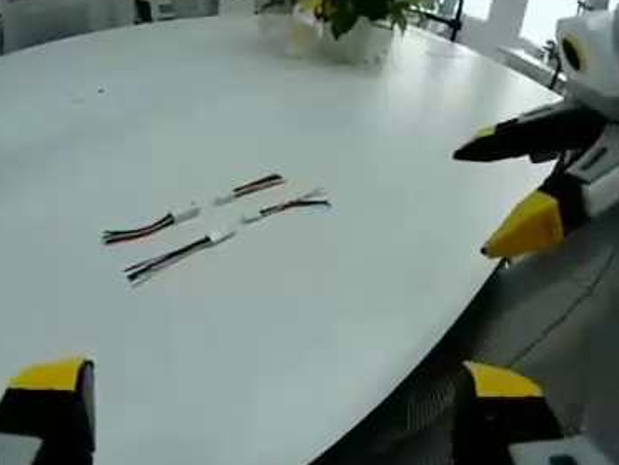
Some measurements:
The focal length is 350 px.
### From this vantage point, how far off is pixel x=197, y=462?
A) 3.8 inches
B) 1.2 inches
C) 6.7 inches
D) 2.2 inches
C

### does the camera sit more than 9 inches from pixel x=205, y=162
A) Yes
B) No
A

### How far away from the viewer does pixel x=463, y=124 sit?
A) 39.7 inches
B) 15.6 inches
C) 24.9 inches
C

### Which is nearer in depth, pixel x=381, y=269 or pixel x=398, y=172?
A) pixel x=381, y=269
B) pixel x=398, y=172
A

### Give me the range from the camera to pixel x=320, y=184.
A) 15.5 inches
B) 29.0 inches
A

### Distance of pixel x=466, y=114 from the lens?
A) 12.6 inches
B) 5.9 inches
C) 27.0 inches
D) 58.0 inches
C

